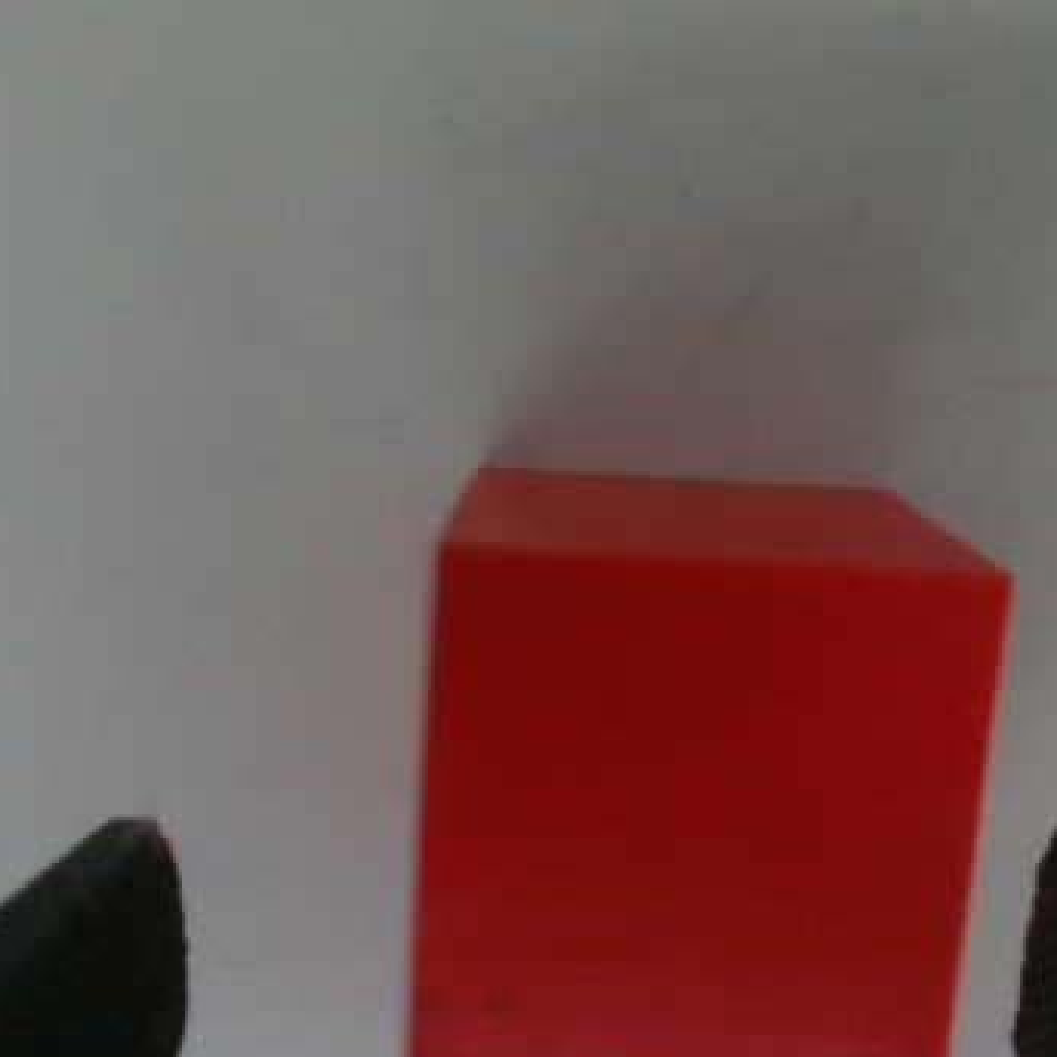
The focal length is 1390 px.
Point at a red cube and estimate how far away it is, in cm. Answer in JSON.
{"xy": [716, 642], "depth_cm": 12.5}
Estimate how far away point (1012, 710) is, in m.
0.170
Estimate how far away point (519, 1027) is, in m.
0.131
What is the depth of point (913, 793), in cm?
12.8
